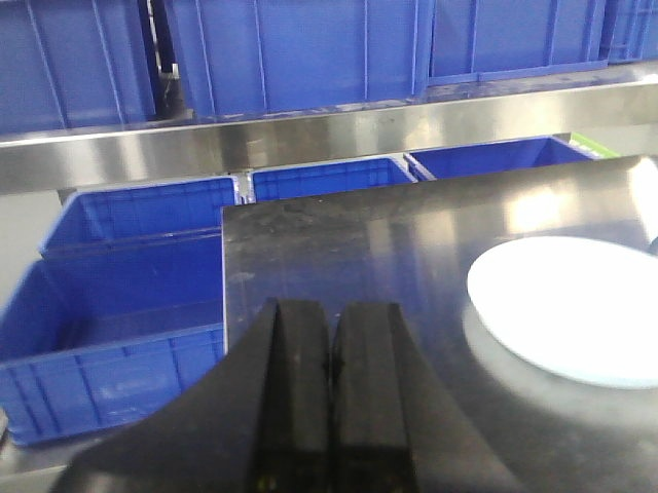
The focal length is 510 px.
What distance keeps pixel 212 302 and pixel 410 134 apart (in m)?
0.681

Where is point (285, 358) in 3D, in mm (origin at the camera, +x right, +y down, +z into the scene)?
(-6, 25, 96)

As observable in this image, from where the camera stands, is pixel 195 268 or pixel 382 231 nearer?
pixel 382 231

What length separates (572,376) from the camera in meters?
0.342

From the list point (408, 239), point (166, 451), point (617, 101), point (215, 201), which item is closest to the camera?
point (166, 451)

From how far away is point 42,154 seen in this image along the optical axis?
56.4cm

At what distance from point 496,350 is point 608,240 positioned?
0.221m

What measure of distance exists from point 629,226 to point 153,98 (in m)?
0.560

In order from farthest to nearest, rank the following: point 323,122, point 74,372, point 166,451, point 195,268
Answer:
point 195,268 > point 74,372 > point 323,122 > point 166,451

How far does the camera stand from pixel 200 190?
4.548 feet

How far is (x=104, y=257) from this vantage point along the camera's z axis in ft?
3.474

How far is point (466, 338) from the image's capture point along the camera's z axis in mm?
393

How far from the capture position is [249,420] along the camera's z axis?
0.071 metres

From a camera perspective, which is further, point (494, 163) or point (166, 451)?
point (494, 163)

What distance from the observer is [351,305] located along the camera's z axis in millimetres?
111

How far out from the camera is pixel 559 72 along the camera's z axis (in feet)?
2.632

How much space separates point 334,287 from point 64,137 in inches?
13.85

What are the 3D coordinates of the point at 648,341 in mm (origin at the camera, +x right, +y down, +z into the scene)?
(247, 86, 378)

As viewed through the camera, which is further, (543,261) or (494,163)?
(494,163)

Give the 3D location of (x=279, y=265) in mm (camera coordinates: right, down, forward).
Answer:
(-36, 40, 501)

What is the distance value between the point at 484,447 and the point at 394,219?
20.07 inches

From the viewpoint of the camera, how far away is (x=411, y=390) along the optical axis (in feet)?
0.277

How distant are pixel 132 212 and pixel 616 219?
1.156 meters
